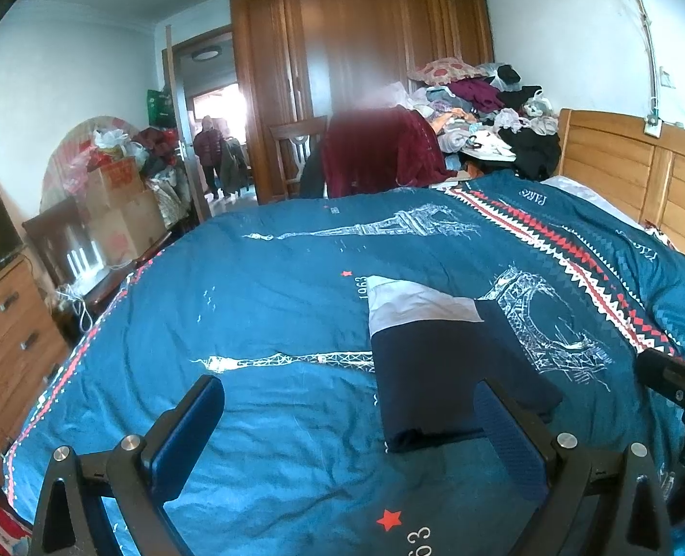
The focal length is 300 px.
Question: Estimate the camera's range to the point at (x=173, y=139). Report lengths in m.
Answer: 1.950 metres

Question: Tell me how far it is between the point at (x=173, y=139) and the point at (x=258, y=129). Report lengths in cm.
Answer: 77.9 centimetres

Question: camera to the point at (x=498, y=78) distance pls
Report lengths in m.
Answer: 1.446 metres

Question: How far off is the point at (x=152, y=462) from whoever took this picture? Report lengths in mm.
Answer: 58 millimetres

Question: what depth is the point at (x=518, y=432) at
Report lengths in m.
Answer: 0.072 metres

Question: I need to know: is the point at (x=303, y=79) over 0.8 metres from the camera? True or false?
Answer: true

